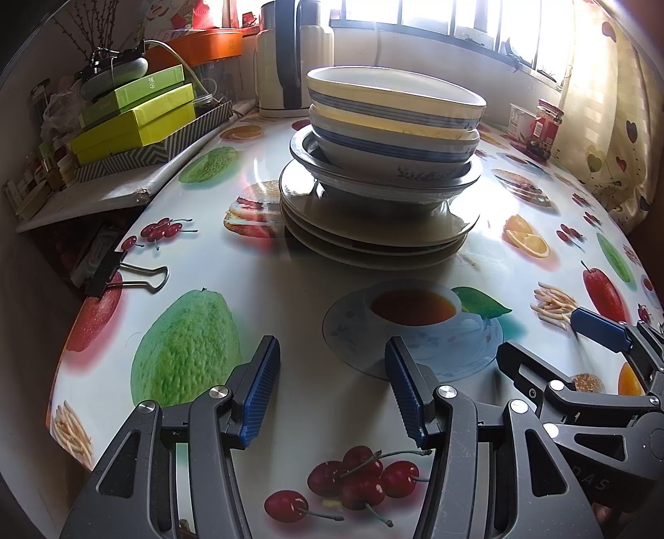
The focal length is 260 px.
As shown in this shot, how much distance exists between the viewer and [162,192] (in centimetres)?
23.2

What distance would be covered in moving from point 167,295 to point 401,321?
15.2cm

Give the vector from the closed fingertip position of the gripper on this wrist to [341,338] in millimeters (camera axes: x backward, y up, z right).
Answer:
(-2, 3, 6)

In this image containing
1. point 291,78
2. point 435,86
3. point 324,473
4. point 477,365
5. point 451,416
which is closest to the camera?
point 451,416

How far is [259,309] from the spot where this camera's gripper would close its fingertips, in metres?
0.05

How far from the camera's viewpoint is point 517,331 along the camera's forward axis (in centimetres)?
13.1

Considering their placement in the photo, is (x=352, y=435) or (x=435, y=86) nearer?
(x=352, y=435)

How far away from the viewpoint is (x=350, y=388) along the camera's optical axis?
0.379 ft

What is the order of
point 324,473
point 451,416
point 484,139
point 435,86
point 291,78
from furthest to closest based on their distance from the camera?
point 484,139 → point 291,78 → point 435,86 → point 324,473 → point 451,416

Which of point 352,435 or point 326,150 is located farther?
point 326,150

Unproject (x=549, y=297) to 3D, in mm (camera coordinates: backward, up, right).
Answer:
(-146, -15, 173)

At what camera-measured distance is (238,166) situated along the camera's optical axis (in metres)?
0.25

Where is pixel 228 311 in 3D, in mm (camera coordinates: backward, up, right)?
(-142, -20, -60)

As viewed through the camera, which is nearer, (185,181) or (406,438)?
(406,438)

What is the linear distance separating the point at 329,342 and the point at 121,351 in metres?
0.14

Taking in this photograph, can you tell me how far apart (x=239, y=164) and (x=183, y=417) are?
26.6cm

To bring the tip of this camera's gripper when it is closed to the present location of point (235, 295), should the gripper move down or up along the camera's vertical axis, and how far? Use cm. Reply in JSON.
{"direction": "up", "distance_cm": 2.4}

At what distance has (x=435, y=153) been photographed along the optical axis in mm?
108

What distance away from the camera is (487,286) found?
0.15 metres

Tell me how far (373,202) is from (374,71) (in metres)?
0.12

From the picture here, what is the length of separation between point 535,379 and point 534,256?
14.5cm

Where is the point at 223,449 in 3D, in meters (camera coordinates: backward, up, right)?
(-0.054, -0.047, -0.029)

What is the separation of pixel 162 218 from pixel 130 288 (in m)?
0.08

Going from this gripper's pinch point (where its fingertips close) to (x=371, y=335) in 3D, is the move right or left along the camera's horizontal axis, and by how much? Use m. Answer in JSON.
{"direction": "right", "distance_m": 0.022}

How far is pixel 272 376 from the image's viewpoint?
107 mm

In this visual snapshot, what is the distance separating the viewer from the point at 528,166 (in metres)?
0.32

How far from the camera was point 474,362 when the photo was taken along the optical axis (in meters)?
0.12
